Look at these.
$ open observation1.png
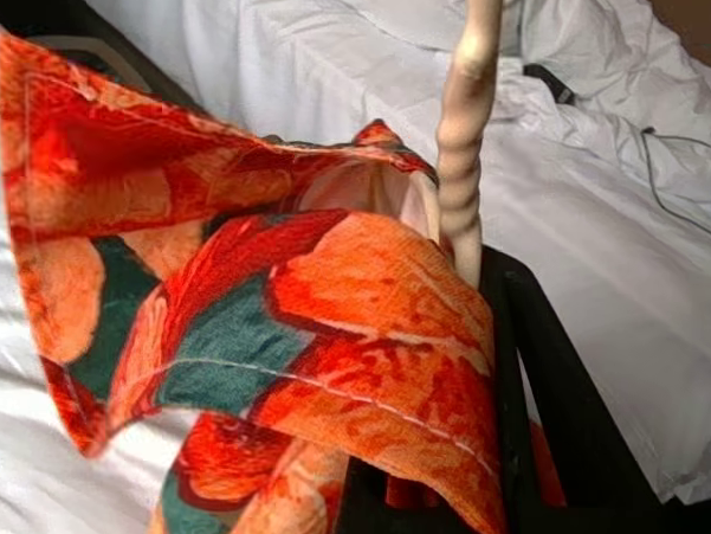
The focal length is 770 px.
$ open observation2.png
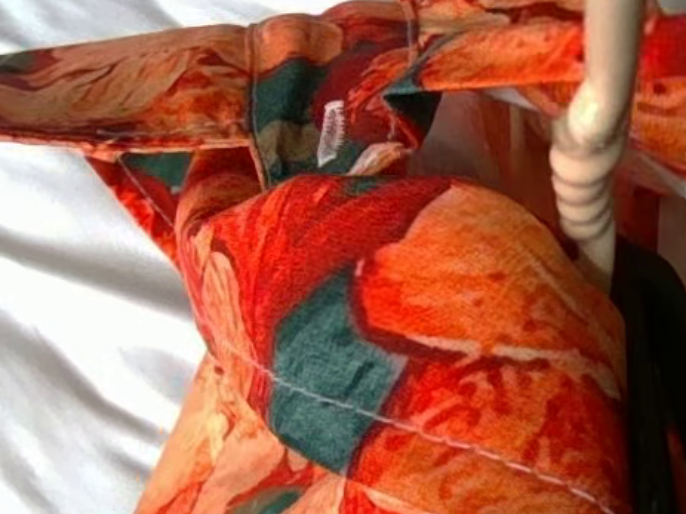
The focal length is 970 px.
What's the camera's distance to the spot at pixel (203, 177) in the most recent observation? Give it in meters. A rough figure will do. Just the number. 0.16
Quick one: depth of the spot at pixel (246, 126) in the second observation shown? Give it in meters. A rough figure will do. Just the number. 0.16
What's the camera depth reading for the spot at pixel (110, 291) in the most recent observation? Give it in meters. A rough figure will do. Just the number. 0.41
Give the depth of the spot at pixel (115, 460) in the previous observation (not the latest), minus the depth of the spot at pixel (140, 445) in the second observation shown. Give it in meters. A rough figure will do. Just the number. 0.10
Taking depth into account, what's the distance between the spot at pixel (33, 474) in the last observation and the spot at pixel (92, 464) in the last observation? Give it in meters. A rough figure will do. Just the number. 0.02
